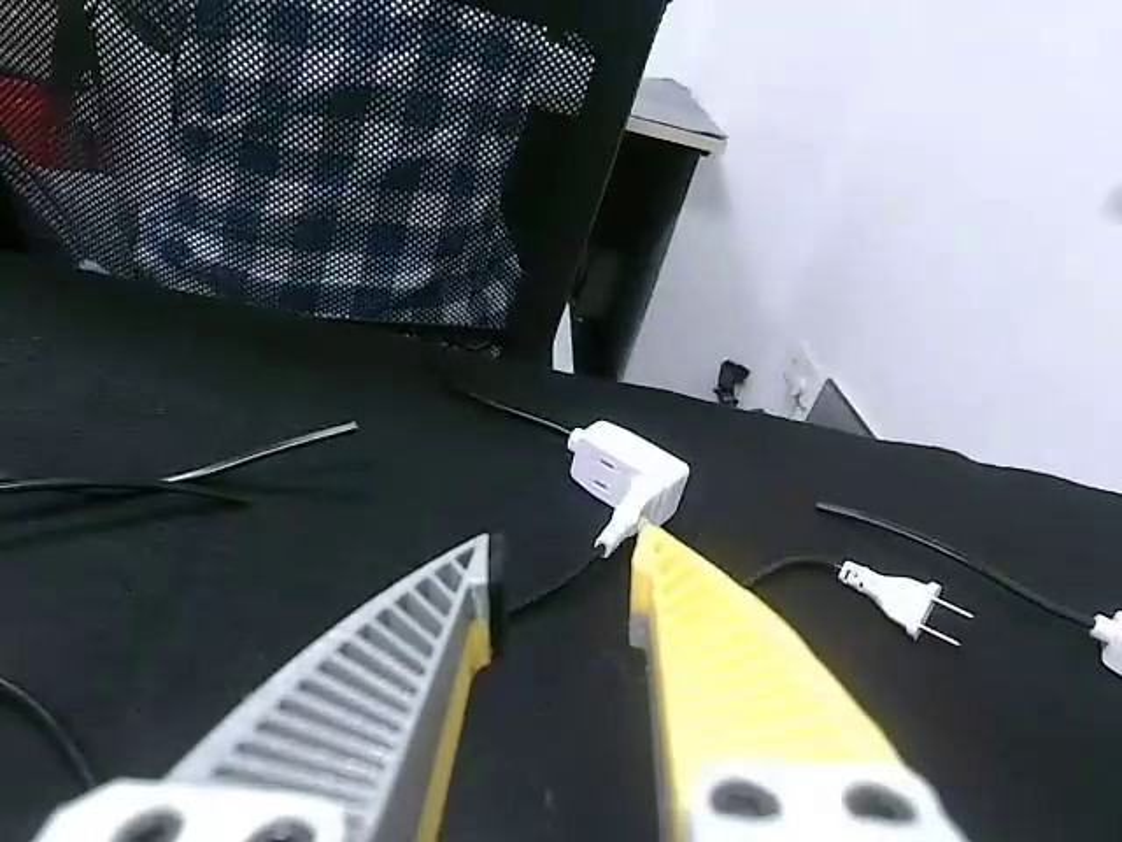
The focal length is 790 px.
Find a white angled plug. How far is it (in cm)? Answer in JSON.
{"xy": [624, 472], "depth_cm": 33.5}
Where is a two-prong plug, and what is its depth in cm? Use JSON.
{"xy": [903, 600], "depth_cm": 32.5}
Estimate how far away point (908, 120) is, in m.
1.326
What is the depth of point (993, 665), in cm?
32.0
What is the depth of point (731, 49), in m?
1.588
